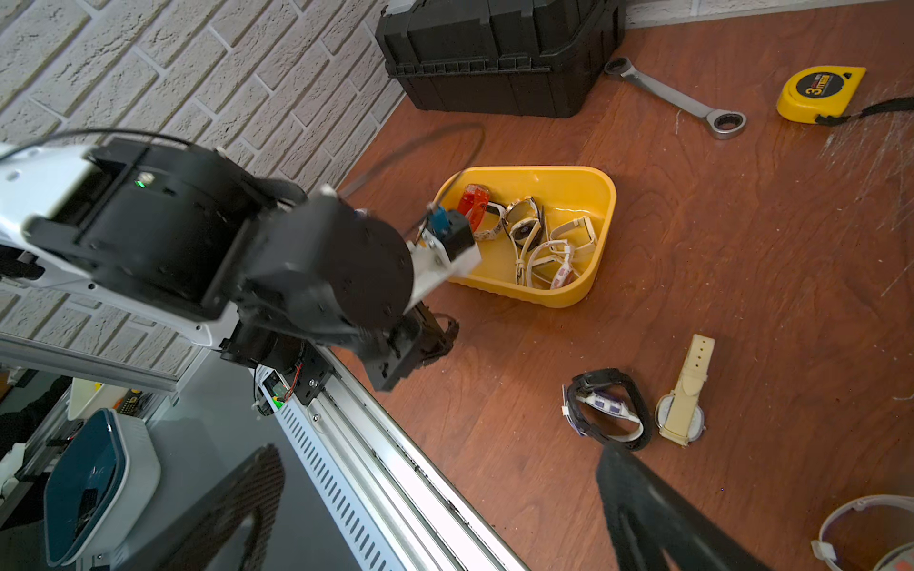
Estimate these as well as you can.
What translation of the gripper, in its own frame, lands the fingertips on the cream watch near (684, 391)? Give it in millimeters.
right by 200 mm, down by 109 mm, forward by 141 mm

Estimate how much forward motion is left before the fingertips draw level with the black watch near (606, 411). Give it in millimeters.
around 156 mm

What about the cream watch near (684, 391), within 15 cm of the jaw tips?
no

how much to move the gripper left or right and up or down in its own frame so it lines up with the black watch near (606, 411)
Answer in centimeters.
right by 15.1 cm, down by 14.7 cm

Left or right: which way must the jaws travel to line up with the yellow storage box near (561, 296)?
right

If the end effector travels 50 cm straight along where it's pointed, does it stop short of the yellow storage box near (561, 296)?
no

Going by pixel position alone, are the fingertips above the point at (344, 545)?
yes

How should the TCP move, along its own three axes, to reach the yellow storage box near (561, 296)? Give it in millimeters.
right by 125 mm, down by 80 mm, forward by 243 mm

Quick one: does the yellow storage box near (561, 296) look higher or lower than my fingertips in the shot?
higher

